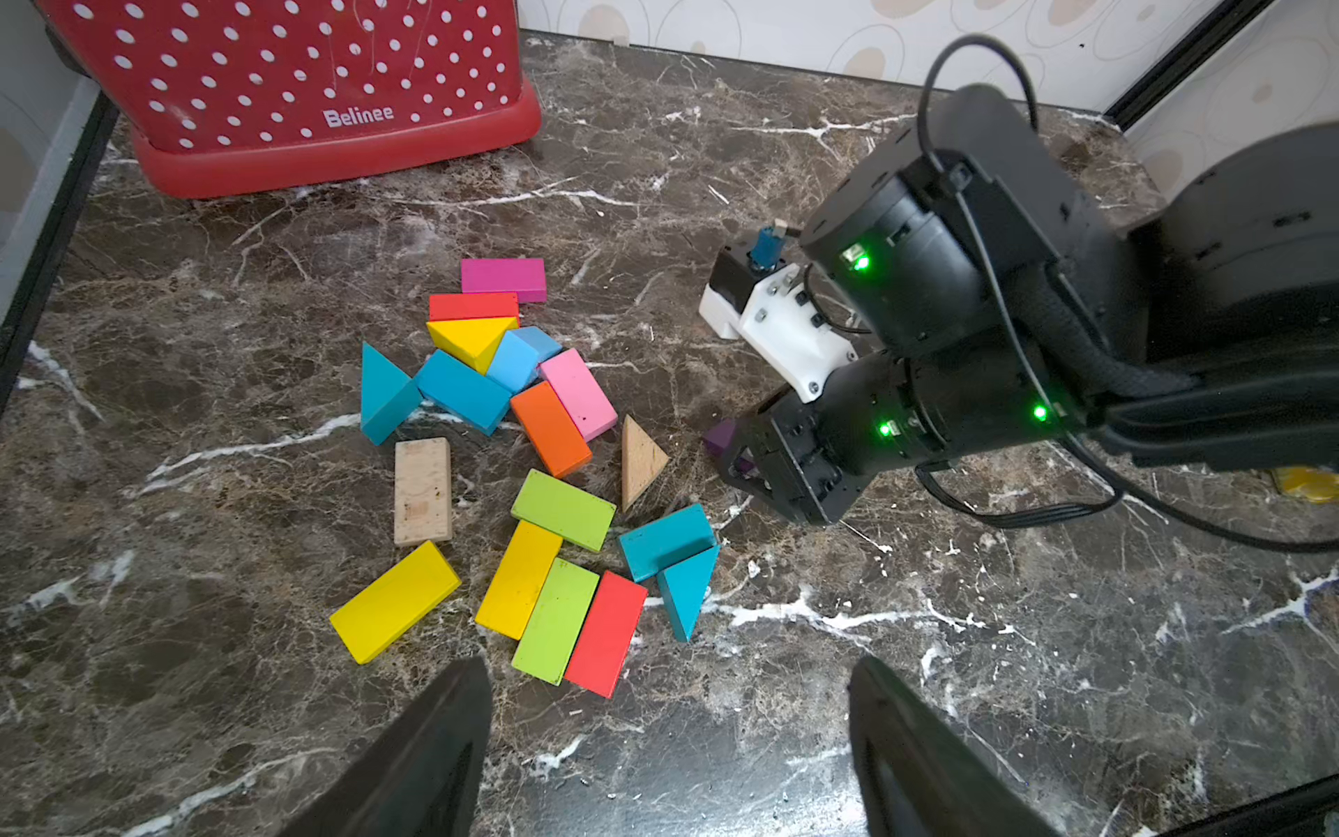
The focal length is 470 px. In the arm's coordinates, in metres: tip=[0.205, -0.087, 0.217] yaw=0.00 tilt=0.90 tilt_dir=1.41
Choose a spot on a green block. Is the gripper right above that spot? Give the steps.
Green block: pixel (551, 635)
Where the gripper would land: (597, 656)
Error right in the image ≈ -0.027 m
Error up in the image ≈ 0.010 m
Image right, in the arm's axes = (cos(yaw), sin(yaw)) = (cos(0.00), sin(0.00)) = (1.000, 0.000)
Image up, in the arm's axes = (-sin(yaw), cos(yaw)) = (0.000, 1.000)
Move = error right × image right + error up × image up = -0.027 × (1.000, 0.000) + 0.010 × (0.000, 1.000) = (-0.027, 0.010) m
Target = tip + move = (0.205, -0.087) + (-0.027, 0.010) = (0.178, -0.077) m
Length of the move = √((-0.027)² + 0.010²) = 0.029 m
Lined up (within 0.02 m)? 0.029 ≥ 0.02, so no
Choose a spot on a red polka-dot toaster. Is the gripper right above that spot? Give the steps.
Red polka-dot toaster: pixel (267, 94)
Where the gripper would land: (597, 656)
Error right in the image ≈ -0.231 m
Error up in the image ≈ 0.307 m
Image right, in the arm's axes = (cos(yaw), sin(yaw)) = (cos(0.00), sin(0.00)) = (1.000, 0.000)
Image up, in the arm's axes = (-sin(yaw), cos(yaw)) = (0.000, 1.000)
Move = error right × image right + error up × image up = -0.231 × (1.000, 0.000) + 0.307 × (0.000, 1.000) = (-0.231, 0.307) m
Target = tip + move = (0.205, -0.087) + (-0.231, 0.307) = (-0.026, 0.220) m
Length of the move = √((-0.231)² + 0.307²) = 0.384 m
Lined up (within 0.02 m)? 0.384 ≥ 0.02, so no
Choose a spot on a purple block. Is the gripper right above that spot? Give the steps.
Purple block: pixel (485, 274)
Where the gripper would land: (597, 656)
Error right in the image ≈ -0.096 m
Error up in the image ≈ 0.242 m
Image right, in the arm's axes = (cos(yaw), sin(yaw)) = (cos(0.00), sin(0.00)) = (1.000, 0.000)
Image up, in the arm's axes = (-sin(yaw), cos(yaw)) = (0.000, 1.000)
Move = error right × image right + error up × image up = -0.096 × (1.000, 0.000) + 0.242 × (0.000, 1.000) = (-0.096, 0.242) m
Target = tip + move = (0.205, -0.087) + (-0.096, 0.242) = (0.109, 0.155) m
Length of the move = √((-0.096)² + 0.242²) = 0.260 m
Lined up (within 0.02 m)? 0.260 ≥ 0.02, so no
